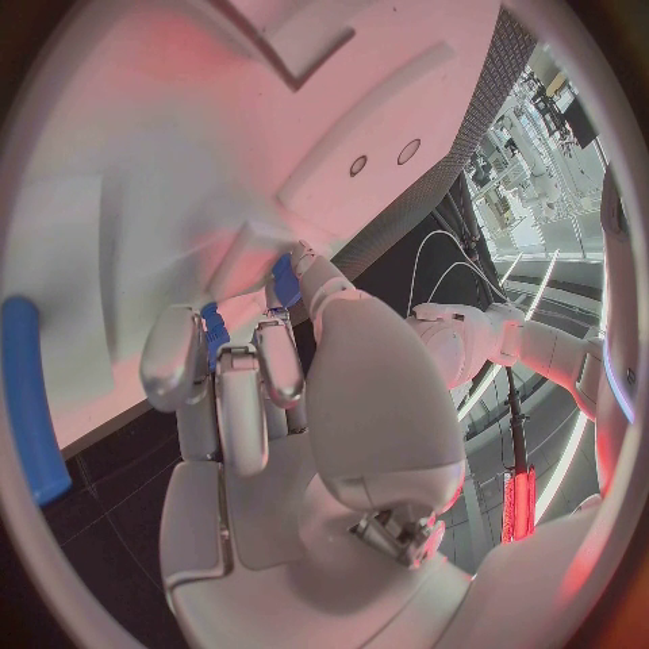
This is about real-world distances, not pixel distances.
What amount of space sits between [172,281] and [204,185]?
0.161ft

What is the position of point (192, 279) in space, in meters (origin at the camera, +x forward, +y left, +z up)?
(0.090, 0.073, 0.021)

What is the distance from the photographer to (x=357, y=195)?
0.404ft

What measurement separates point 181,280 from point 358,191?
0.413 ft

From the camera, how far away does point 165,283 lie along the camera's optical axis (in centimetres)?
7.5

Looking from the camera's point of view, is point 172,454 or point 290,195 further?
point 172,454

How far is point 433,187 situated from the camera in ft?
0.81

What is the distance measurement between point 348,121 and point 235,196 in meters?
0.06

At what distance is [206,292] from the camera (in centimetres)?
11.0

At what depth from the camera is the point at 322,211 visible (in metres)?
0.12

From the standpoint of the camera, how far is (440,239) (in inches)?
21.77

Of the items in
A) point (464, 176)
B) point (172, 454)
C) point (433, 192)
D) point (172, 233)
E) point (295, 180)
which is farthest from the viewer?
point (172, 454)

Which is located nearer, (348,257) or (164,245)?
(164,245)

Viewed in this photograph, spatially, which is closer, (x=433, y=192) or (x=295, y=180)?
(x=295, y=180)

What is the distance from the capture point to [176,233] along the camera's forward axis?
61 millimetres

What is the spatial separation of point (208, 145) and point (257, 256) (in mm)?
69

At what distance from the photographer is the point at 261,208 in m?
0.09

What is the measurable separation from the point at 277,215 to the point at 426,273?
2.229 feet

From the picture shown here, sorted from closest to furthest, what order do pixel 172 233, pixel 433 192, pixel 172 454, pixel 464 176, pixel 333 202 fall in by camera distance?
pixel 172 233, pixel 333 202, pixel 433 192, pixel 464 176, pixel 172 454

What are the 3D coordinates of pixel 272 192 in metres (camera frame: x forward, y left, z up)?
(0.082, 0.023, 0.053)

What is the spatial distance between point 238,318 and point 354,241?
0.590 ft

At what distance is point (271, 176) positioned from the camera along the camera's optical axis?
0.07m

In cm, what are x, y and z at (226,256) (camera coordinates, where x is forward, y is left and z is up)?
(9.7, 5.4, 3.2)
